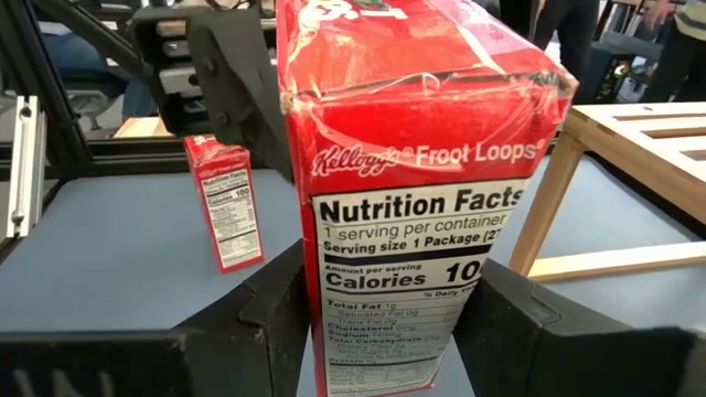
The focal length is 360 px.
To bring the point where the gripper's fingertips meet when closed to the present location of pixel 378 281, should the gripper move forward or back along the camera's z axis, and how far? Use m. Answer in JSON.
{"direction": "back", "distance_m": 0.036}

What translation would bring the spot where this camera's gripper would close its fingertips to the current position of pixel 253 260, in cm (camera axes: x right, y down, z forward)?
(-10.3, 4.3, 22.9)

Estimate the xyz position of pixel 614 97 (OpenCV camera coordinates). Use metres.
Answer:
(2.257, -0.842, 3.025)

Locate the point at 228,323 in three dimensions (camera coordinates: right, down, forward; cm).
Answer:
(-2.0, 2.1, 5.9)

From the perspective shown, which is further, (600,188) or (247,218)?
(600,188)

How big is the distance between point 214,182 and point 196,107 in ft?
0.357

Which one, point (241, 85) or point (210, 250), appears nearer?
point (241, 85)

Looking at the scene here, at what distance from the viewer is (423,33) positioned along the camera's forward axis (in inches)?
2.51

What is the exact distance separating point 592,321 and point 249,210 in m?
0.277

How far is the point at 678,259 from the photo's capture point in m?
0.364

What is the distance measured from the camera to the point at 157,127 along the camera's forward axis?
568 mm

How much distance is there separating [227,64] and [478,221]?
11.3cm

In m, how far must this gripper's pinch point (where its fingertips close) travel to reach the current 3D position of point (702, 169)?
0.192

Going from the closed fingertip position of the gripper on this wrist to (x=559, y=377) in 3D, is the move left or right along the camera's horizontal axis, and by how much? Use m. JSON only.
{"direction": "right", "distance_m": 0.023}

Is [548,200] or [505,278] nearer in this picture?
[505,278]

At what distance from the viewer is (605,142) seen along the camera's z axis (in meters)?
0.230

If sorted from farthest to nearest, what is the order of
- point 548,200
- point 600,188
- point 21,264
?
point 600,188 → point 21,264 → point 548,200

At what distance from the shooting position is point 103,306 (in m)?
0.297

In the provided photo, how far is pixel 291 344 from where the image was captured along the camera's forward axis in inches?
2.82

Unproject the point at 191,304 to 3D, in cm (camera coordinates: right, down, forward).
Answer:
(-13.5, 9.2, 30.1)

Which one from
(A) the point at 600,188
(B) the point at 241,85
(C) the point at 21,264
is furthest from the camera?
(A) the point at 600,188

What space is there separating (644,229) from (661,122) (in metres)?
0.237

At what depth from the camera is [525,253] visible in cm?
32.0

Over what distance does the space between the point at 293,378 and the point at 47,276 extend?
0.362 m

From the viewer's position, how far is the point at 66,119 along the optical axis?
41.2 cm

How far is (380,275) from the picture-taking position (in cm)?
7.2

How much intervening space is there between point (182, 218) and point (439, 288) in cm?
37.6
